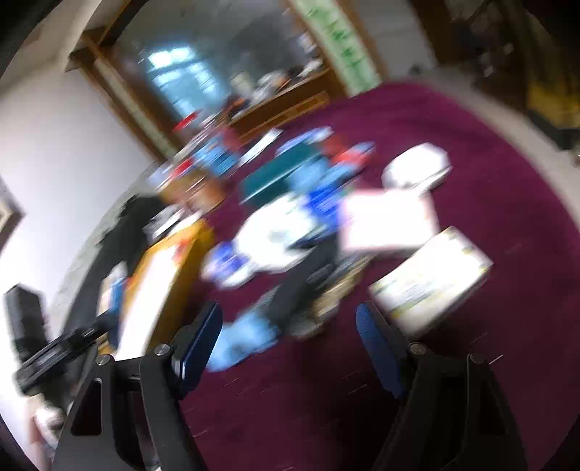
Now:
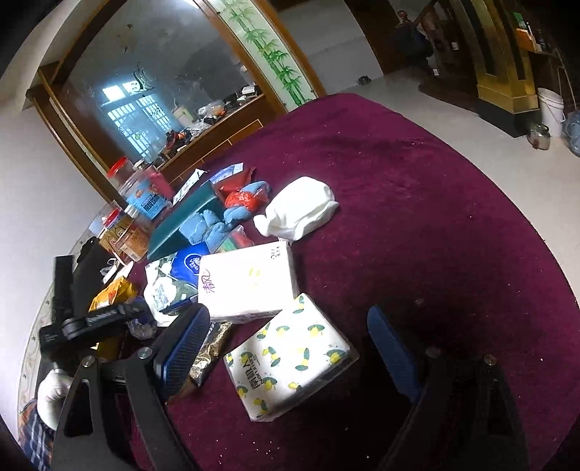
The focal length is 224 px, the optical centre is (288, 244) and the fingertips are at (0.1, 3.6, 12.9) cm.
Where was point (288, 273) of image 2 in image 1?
[426, 215]
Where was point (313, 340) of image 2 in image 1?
[466, 257]
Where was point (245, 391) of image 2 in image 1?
[401, 311]
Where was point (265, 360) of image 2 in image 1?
[421, 281]
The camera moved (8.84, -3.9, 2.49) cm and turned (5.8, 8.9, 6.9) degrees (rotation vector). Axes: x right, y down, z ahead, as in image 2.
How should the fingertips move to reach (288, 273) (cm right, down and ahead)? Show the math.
Same point in image 1: (426, 215)
Lens distortion: too large to triangulate
Depth by eye ≈ 15.8 cm
Right of the camera = (x − centre x) × depth / focal length = (288 − 288) × 15.8 / 224 = 0.0 cm
Down from the camera = (y − centre y) × depth / focal length = (273 − 244) × 15.8 / 224 = 2.0 cm
From the fingertips = (right, down, depth) − fingertips = (0.0, 2.0, 15.8) − (0.1, 3.6, 12.9) = (-0.1, -1.6, 2.9) cm
Is that point where the fingertips would close? no
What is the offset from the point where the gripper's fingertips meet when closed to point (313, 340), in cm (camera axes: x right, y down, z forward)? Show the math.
Same point in image 1: (466, 257)
Lens distortion: too large to triangulate
Depth by eye ≈ 11.4 cm
Right of the camera ≈ 1.3 cm
Down from the camera ≈ 5.3 cm
From the fingertips = (right, down, depth) − fingertips = (1.3, 5.3, 11.4) − (0.1, 3.6, 12.9) = (1.2, 1.7, -1.5) cm
Is that point where the fingertips would close? maybe
